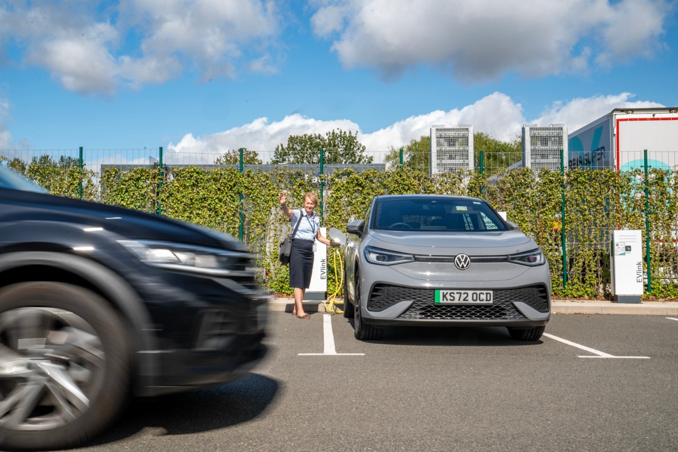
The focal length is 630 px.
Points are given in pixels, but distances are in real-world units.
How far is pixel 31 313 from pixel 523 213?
9.76 metres

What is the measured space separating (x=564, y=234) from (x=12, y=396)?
1014 cm

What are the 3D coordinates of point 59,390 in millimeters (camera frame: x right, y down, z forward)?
(-1302, 764, 2922)

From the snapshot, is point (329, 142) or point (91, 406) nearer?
point (91, 406)

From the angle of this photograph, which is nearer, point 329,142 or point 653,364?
point 653,364

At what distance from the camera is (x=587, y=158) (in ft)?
43.2

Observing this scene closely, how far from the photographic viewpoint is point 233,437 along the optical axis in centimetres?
334

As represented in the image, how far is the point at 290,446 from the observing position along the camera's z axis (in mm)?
3211

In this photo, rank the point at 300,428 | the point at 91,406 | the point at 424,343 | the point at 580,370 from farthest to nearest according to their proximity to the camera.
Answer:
the point at 424,343, the point at 580,370, the point at 300,428, the point at 91,406

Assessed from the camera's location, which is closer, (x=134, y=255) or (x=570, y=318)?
(x=134, y=255)

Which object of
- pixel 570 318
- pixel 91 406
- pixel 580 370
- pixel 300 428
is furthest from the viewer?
pixel 570 318

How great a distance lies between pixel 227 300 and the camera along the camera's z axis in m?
3.20

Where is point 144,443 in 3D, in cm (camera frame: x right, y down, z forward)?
(-100, 112, 323)

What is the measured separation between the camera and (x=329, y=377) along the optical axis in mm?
4934

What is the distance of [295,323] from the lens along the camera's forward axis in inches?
332

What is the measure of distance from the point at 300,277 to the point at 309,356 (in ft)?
9.31

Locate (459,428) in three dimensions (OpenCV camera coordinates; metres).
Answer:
(0.69, 1.15, 3.58)

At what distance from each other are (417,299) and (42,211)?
3.77 metres

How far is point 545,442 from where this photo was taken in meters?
3.33

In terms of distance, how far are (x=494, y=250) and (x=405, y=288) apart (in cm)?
99

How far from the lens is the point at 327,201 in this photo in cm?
1166

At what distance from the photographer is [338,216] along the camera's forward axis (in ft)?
38.0

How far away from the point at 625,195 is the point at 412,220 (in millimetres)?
5875
